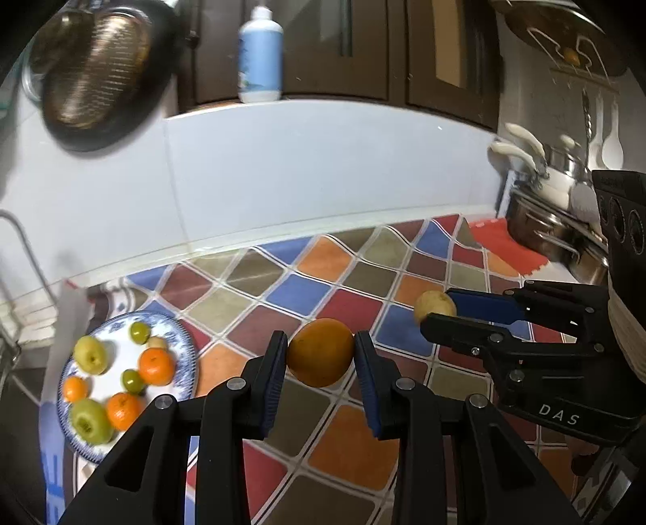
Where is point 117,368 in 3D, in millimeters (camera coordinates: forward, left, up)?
(208, 243, -112)

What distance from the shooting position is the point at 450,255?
41.2 cm

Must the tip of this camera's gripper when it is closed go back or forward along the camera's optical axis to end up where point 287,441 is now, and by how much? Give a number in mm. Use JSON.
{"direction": "forward", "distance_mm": 42}

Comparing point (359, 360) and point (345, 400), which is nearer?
point (359, 360)

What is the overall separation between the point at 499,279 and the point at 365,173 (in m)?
0.294

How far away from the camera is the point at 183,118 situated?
0.231 meters

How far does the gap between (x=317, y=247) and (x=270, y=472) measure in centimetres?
29.8

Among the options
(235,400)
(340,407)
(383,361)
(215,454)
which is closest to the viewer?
(215,454)

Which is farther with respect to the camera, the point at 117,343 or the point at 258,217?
the point at 258,217

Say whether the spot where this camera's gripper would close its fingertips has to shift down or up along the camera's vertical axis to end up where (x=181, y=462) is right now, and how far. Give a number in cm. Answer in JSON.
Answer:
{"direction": "down", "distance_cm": 2.3}

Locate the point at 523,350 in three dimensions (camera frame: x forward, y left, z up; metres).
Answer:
(0.080, -0.091, -0.034)

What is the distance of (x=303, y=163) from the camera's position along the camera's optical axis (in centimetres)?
32.9

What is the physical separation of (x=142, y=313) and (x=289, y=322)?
20.6 centimetres

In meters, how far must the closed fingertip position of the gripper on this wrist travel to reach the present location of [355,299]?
0.197

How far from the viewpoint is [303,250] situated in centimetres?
36.4

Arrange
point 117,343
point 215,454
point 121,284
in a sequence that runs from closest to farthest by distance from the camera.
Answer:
point 215,454 → point 117,343 → point 121,284

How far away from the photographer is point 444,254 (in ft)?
1.370

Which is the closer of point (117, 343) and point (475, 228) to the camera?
point (117, 343)

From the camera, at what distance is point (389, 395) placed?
7.6 cm

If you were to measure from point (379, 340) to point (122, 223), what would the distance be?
1.250ft

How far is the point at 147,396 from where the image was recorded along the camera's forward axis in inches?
7.35

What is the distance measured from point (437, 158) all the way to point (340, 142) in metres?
0.207

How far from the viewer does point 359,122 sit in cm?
31.7

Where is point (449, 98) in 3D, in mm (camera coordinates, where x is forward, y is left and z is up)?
(390, -288, 390)

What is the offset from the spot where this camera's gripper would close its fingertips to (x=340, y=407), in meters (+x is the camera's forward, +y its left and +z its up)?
(0.070, -0.018, -0.085)

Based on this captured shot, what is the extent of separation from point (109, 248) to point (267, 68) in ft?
1.129

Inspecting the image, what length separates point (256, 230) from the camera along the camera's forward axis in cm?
35.9
